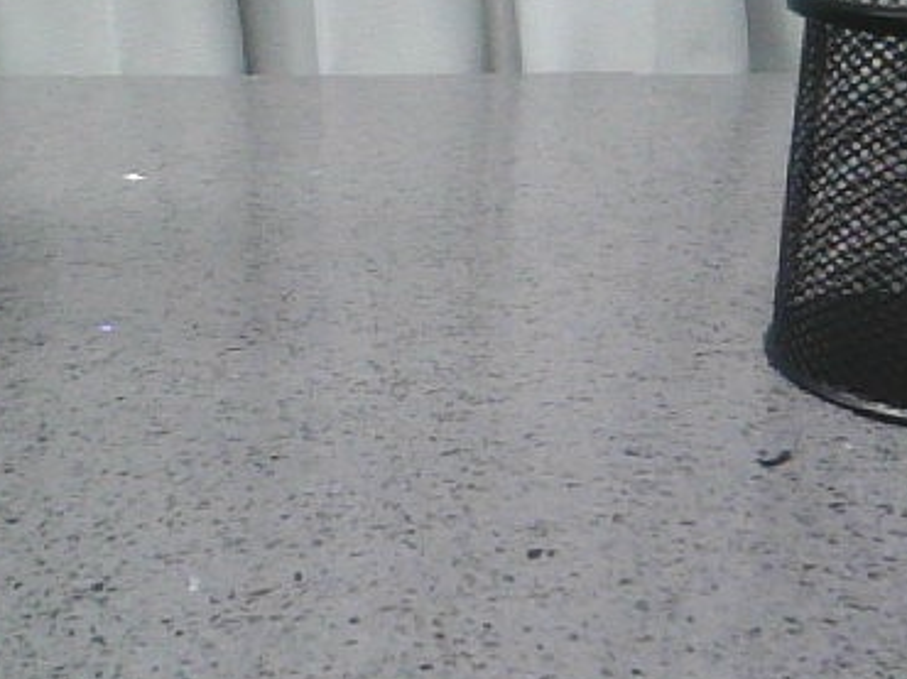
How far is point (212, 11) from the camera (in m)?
0.661
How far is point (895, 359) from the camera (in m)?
0.284
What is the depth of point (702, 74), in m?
0.669
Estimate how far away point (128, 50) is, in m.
0.667
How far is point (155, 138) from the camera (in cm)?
68.3
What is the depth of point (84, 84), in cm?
71.1
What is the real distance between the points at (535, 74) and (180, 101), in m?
0.201
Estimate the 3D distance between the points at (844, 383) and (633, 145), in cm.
40.7
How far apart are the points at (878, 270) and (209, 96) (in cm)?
48.2
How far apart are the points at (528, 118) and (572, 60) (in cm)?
4.3
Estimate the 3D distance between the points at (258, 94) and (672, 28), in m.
0.247
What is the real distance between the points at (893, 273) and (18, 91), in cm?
58.3
